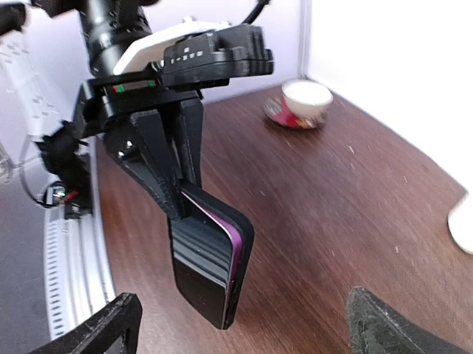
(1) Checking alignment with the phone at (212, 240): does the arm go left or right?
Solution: Left.
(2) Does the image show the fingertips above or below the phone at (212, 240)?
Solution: Below.
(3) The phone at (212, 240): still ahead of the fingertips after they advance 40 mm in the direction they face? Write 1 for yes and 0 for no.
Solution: 1
